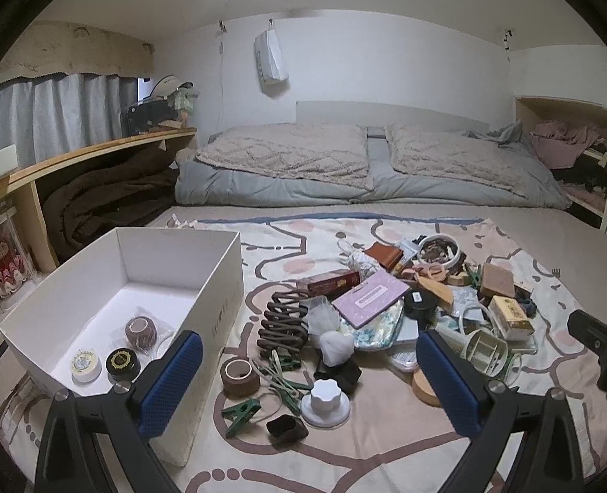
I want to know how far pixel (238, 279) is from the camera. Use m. Roughly 0.381 meters
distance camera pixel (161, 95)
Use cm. Roughly 95.6 centimeters
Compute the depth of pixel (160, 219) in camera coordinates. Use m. Roughly 0.805 meters
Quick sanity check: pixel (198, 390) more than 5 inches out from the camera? Yes
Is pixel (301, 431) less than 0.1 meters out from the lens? No
